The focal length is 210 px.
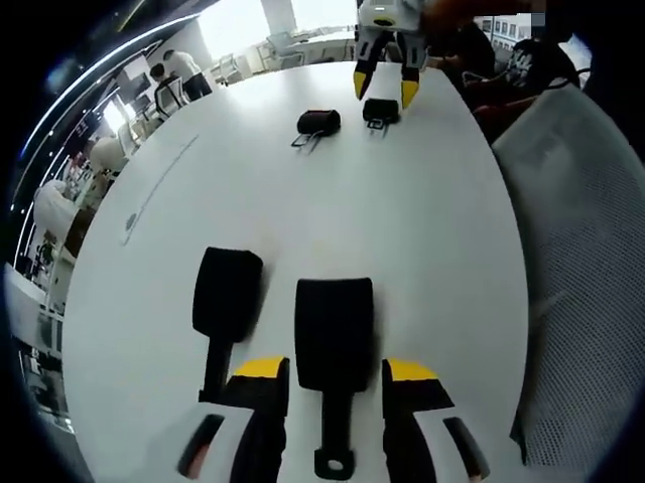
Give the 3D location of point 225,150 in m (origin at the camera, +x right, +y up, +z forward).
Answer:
(-0.175, 0.172, 0.287)

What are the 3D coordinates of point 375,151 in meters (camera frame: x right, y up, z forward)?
(0.051, 0.124, 0.229)

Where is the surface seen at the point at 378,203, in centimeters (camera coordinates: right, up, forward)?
(4.4, 4.9, 19.6)

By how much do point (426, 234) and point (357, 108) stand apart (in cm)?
24.8

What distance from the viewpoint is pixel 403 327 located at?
0.148 metres

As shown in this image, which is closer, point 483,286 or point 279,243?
point 483,286

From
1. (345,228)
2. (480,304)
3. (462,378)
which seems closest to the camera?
(462,378)

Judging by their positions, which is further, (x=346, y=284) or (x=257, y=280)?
(x=257, y=280)

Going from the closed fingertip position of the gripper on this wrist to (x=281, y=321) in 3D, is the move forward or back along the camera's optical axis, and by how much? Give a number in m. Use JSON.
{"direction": "forward", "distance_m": 0.048}

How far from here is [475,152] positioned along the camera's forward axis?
8.36 inches

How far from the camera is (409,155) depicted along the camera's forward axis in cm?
21.9

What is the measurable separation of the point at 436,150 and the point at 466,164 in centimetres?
4.1

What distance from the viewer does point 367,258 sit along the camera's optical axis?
0.175m

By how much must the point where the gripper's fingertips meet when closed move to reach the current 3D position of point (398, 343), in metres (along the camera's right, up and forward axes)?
(0.045, -0.007, 0.028)

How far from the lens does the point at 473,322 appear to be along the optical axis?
138mm

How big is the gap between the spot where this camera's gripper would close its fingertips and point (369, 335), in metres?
0.024

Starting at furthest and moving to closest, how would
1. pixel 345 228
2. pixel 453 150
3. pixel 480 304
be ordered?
pixel 453 150 → pixel 345 228 → pixel 480 304

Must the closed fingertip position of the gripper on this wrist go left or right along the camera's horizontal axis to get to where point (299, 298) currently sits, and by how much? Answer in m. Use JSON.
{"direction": "left", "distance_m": 0.025}

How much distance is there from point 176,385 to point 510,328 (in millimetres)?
323

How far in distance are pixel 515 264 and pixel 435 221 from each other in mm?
93

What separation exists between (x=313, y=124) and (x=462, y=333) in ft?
0.931

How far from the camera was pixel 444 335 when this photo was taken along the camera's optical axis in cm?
13.9

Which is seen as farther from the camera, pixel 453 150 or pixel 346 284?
pixel 453 150

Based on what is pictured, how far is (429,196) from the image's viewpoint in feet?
0.628

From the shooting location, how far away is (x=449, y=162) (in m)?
0.208

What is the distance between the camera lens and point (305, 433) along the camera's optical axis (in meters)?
0.123

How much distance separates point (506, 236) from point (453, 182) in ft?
0.268
